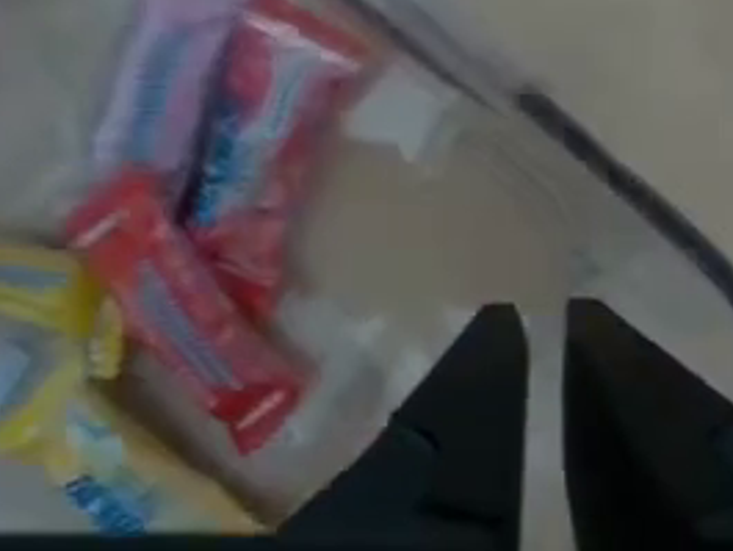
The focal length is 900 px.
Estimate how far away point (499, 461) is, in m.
0.066
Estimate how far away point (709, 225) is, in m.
0.187
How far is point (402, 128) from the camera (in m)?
0.183
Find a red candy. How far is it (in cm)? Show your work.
Pixel: (183, 319)
Endpoints: (96, 192), (272, 434)
Size in the image = √((272 - 96)² + (434 - 192)²) = 299 px
True size ≈ 6.1 cm
Distance from the camera = focal length × true size / size in the image = 900 × 6.1 / 299 = 18.4 cm
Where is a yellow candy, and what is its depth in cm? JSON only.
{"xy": [29, 283], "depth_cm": 18.8}
